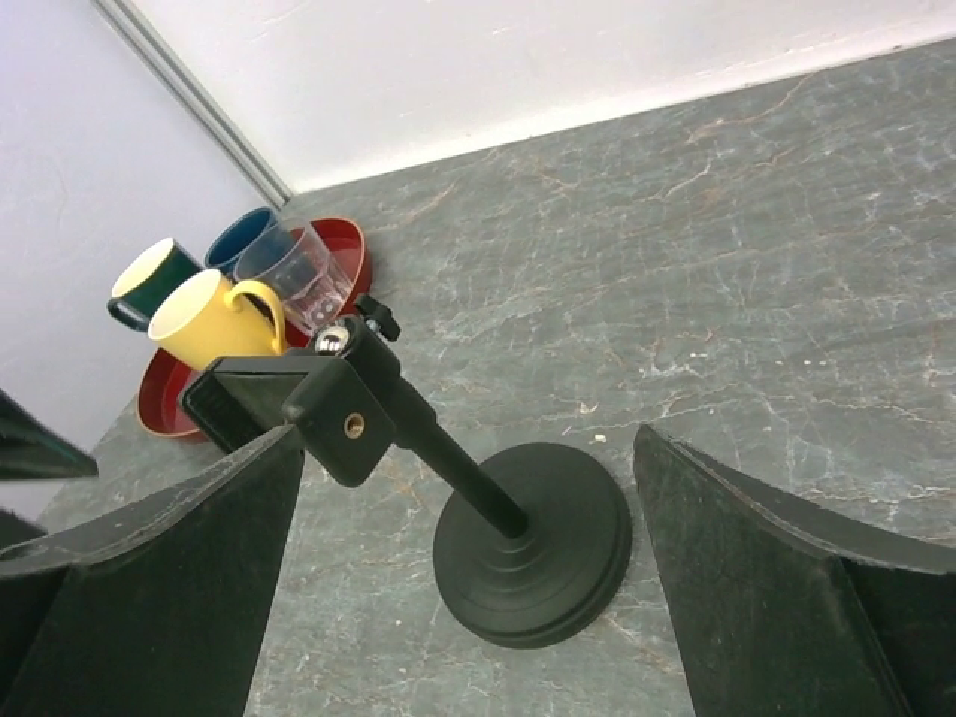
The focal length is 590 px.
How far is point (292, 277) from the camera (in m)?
0.51
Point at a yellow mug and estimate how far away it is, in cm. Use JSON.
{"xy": [206, 320], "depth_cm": 48.3}
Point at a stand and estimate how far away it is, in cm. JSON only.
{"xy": [532, 537], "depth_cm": 30.0}
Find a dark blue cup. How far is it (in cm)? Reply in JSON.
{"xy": [260, 223], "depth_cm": 61.2}
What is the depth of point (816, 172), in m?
0.39
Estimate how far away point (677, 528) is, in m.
0.12
